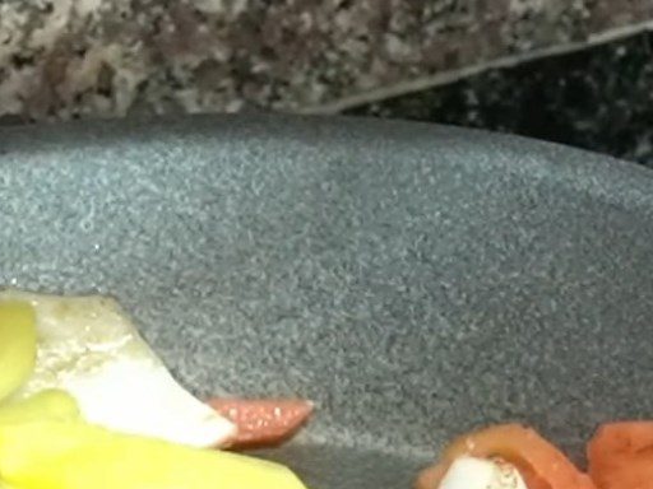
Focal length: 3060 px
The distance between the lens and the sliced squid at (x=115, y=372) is 695 millimeters.
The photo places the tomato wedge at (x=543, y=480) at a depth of 657 millimeters.
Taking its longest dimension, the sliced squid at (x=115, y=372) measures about 62 millimeters.
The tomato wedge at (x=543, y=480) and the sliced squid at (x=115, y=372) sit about 103 millimeters from each other.
